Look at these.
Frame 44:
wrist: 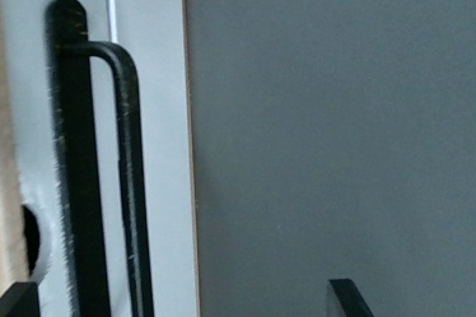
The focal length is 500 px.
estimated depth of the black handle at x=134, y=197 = 0.232 m
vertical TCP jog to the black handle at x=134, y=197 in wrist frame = up by 0.022 m
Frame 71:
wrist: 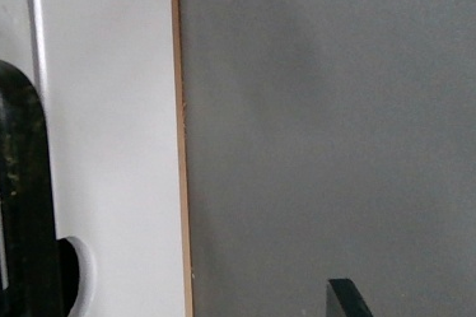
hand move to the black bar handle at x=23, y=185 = left by 0.038 m, then up by 0.051 m, then back by 0.038 m
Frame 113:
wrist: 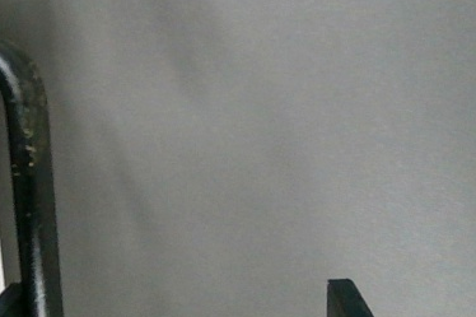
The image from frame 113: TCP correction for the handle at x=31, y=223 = left by 0.037 m, then up by 0.041 m
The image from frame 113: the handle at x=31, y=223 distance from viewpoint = 0.125 m
